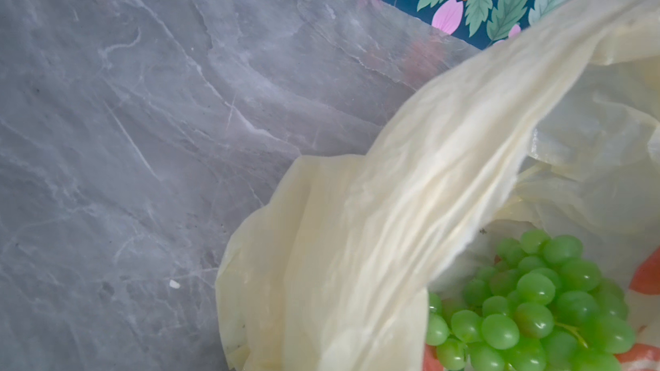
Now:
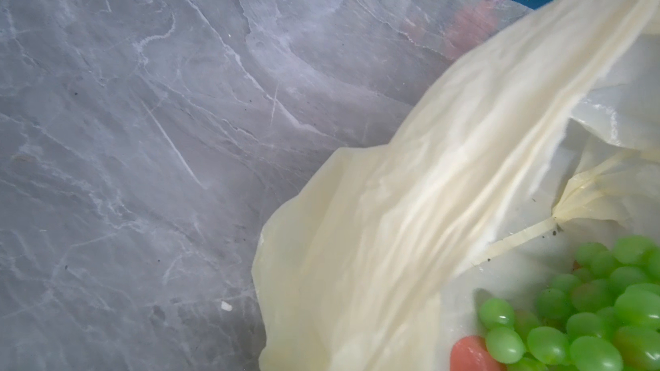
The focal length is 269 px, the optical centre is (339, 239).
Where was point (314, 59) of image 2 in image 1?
[271, 73]
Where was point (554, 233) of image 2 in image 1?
[482, 233]
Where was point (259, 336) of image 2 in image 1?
[204, 311]
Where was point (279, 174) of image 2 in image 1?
[232, 171]
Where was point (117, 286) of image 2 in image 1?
[68, 263]
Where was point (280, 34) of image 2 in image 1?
[241, 51]
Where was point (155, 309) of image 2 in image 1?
[105, 285]
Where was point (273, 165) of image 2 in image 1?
[227, 162]
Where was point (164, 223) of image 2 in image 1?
[118, 209]
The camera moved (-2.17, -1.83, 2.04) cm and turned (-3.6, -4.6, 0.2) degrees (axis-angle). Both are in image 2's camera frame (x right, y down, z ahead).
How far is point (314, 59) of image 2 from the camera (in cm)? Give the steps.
Match in image 1: (271, 73)
Lens distortion: small, but non-square pixels can throw off triangulation
Depth by eye ≈ 21.8 cm
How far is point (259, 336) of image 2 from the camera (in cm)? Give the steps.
Match in image 1: (204, 311)
Lens distortion: small
Corrected for the turn = (204, 311) rotated by (3.6, 4.6, -0.2) degrees = (232, 291)
Shift in y = 291 − 336 = -45 px
Pixels from centre = 291 − 239 = 52 px
Depth = (focal length × move down − pixels from centre × move ahead) ÷ shift = (269 × (-1.83) − 52 × 2.04) ÷ (-45) = (-492.27 − 106.08) ÷ (-45) = -598.35 ÷ (-45) = 13.3 cm
